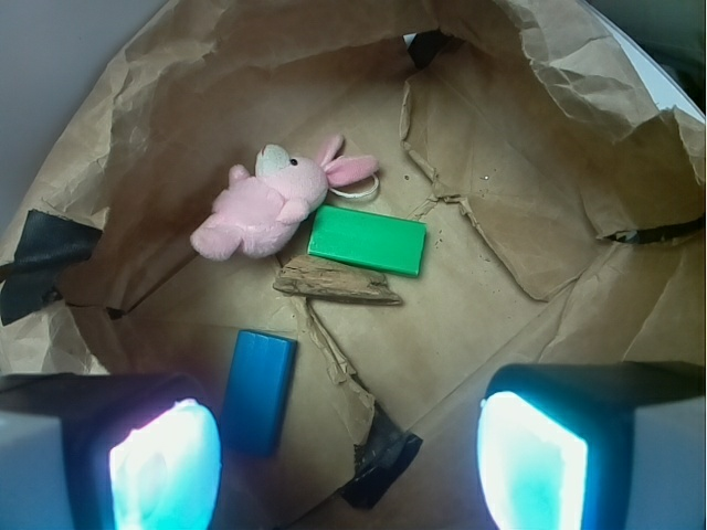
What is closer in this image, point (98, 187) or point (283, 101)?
point (98, 187)

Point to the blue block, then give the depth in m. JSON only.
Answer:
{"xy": [260, 389], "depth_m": 0.198}

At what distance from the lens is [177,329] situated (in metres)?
0.220

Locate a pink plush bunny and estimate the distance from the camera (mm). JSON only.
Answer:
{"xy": [271, 204], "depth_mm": 189}

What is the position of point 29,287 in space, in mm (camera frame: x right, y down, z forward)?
(-100, 6, 111)

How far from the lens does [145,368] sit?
21.7 cm

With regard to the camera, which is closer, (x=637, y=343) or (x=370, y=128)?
(x=637, y=343)

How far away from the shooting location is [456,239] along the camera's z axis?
0.716ft

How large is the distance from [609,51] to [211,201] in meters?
0.205

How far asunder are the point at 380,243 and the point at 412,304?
0.041 metres

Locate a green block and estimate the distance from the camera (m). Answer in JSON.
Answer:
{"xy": [367, 240], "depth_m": 0.208}

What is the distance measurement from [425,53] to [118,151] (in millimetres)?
184

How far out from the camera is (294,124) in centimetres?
22.6

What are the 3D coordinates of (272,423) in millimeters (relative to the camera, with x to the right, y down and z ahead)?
(-35, 83, 195)

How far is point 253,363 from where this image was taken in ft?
0.655

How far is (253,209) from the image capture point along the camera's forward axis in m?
0.186

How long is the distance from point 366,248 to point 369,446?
10.8cm

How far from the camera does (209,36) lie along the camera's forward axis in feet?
0.512

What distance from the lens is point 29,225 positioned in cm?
11.9
